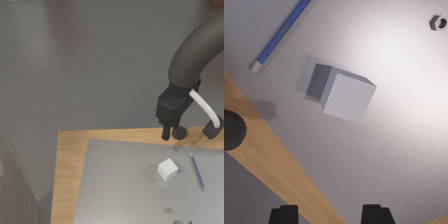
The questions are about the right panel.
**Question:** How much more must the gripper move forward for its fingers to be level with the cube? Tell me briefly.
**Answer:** About 11.3 cm, forward only.

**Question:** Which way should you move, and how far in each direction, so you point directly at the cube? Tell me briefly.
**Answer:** Jog 2.4 cm right and 3.3 cm up.

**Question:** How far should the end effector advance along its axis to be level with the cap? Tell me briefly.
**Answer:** 13.4 cm ahead.

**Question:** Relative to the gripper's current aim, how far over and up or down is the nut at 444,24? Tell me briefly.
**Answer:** 12.1 cm right and 9.4 cm up.

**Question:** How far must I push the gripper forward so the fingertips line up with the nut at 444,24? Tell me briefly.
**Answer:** About 15.0 cm, forward only.

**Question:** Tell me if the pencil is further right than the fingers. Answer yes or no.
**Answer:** No.

